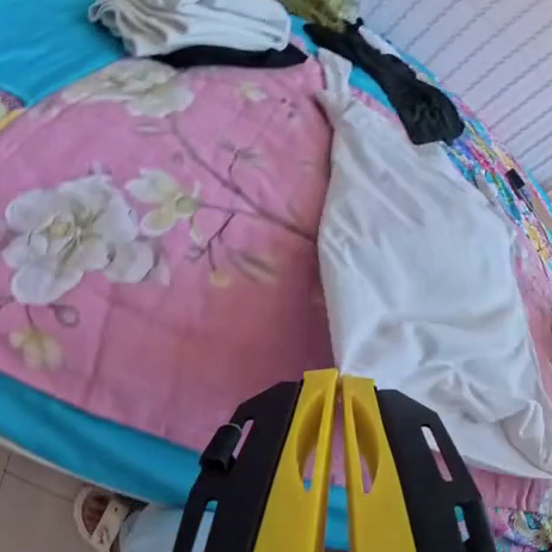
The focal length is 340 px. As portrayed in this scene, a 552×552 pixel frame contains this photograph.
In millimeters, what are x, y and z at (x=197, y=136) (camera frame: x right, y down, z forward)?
(-100, -175, 416)

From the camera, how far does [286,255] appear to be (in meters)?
0.372

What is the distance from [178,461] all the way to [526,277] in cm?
93.0

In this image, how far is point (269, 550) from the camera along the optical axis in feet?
0.174

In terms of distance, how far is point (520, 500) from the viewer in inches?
13.57

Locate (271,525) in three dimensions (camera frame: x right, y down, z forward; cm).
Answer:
(-0.3, 5.2, 5.9)

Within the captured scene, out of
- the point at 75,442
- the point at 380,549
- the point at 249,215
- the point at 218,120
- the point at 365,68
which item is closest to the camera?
the point at 380,549

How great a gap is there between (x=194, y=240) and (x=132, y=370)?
13.3 centimetres

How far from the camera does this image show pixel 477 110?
180.7 cm

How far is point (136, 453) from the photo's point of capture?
9.40 inches

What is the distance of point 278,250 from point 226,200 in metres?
0.079

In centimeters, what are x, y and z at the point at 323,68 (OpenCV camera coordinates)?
(9.0, -52.5, 78.5)

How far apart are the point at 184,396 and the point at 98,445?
0.084 meters

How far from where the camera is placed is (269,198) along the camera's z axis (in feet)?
1.331

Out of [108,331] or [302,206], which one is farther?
[302,206]

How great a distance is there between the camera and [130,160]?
1.119ft

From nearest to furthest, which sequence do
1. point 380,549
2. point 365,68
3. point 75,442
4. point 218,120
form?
point 380,549, point 75,442, point 218,120, point 365,68

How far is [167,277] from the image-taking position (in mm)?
295

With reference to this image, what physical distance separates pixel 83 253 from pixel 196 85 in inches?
14.52

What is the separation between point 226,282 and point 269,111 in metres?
0.354

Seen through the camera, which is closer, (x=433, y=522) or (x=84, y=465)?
(x=433, y=522)

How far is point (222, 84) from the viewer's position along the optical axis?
0.540 meters

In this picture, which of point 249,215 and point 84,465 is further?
point 249,215
